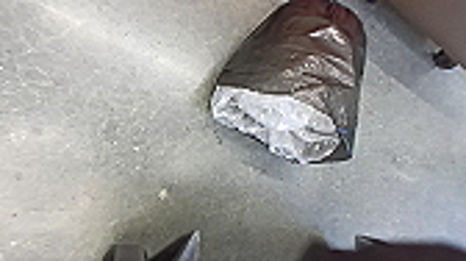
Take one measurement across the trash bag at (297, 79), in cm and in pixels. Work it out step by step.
Real span ≈ 25.7 cm
Edge pixels: (224, 70), (358, 87)
Apparent span = √((358 - 224)² + (87 - 70)²) = 135 px
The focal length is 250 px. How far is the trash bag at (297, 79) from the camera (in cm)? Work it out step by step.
Depth = focal length · real span / apparent span = 250 · 25.7 / 135 = 47.6 cm
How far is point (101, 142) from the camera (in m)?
0.506
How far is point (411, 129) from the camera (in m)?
0.953
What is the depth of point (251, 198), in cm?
64.6
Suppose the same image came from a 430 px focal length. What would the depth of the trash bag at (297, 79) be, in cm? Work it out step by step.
Depth = focal length · real span / apparent span = 430 · 25.7 / 135 = 81.9 cm
